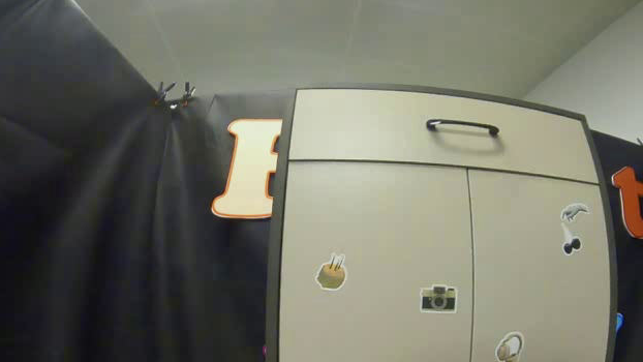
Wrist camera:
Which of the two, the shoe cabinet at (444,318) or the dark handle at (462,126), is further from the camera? That would be the dark handle.
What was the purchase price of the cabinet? The purchase price of the cabinet cannot be determined from the photo.
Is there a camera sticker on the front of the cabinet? Yes, a camera sticker is on the front of the cabinet.
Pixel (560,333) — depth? 12.6 in from the camera.
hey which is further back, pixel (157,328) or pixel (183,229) My answer is pixel (183,229).
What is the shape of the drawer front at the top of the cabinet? The drawer front is a wide rectangle.
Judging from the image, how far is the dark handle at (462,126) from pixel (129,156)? 24.7 in
